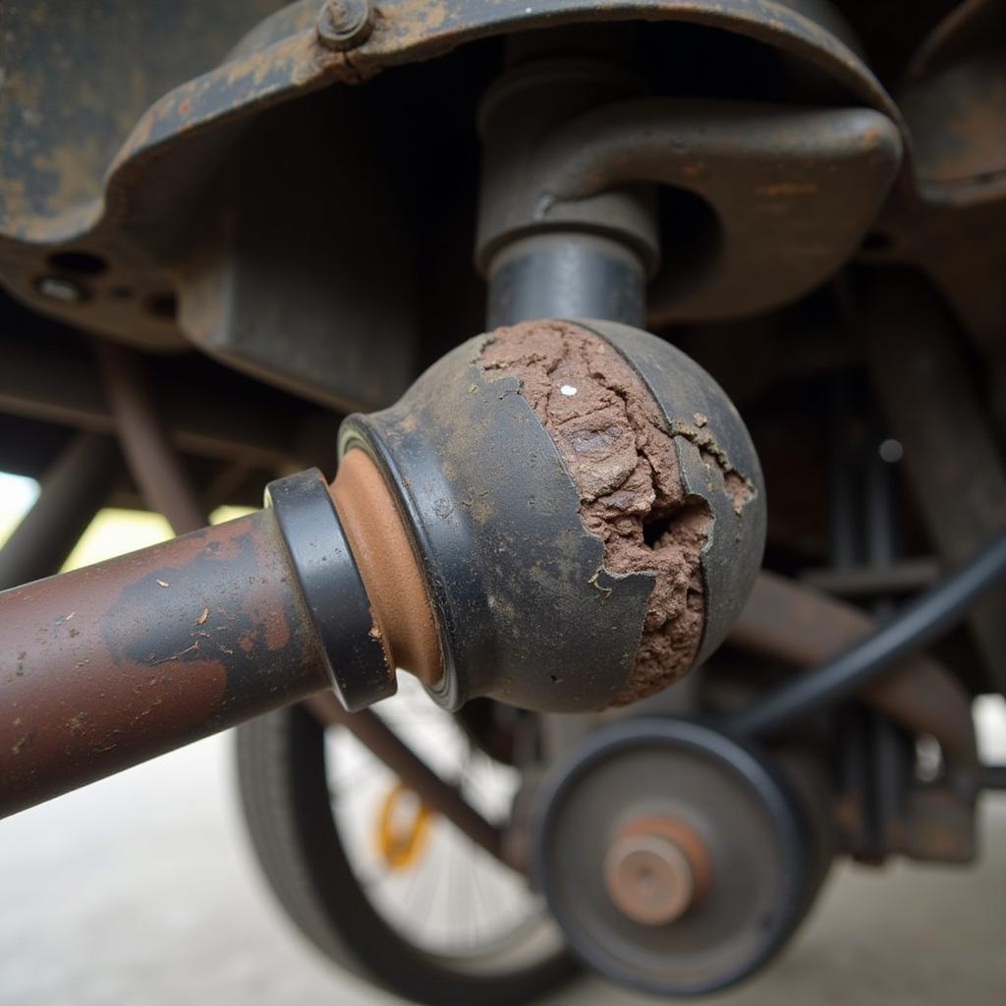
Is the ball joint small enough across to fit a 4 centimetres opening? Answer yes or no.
no
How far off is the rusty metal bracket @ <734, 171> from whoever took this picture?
24.6 centimetres
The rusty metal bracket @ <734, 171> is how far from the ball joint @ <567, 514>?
7.2 centimetres
